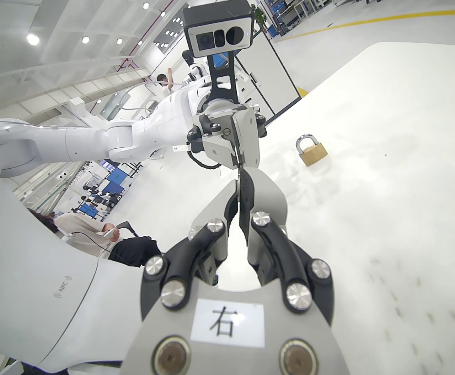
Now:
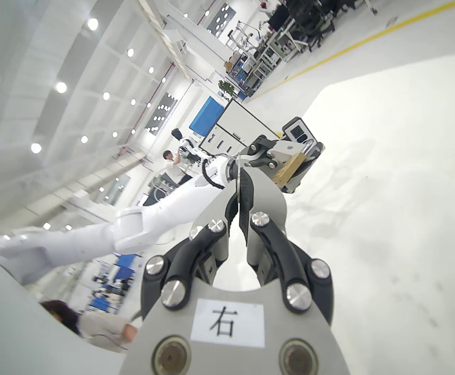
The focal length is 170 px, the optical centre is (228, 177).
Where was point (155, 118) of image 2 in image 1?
[168, 32]
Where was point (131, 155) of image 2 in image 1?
[134, 70]
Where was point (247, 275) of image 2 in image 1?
hidden
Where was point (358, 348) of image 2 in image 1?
hidden
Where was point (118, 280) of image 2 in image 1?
[108, 193]
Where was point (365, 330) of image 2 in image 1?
hidden
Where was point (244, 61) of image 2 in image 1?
out of view
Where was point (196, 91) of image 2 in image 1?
hidden
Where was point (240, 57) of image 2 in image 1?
out of view
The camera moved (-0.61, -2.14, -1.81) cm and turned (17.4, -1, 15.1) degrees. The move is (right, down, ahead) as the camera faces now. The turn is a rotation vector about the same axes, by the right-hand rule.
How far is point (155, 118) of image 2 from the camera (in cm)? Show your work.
Same point in image 1: (168, 32)
Lens distortion: too large to triangulate
Depth ≈ 667.4 cm
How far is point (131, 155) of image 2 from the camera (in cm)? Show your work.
Same point in image 1: (134, 70)
Lens distortion: too large to triangulate
Depth ≈ 702.4 cm
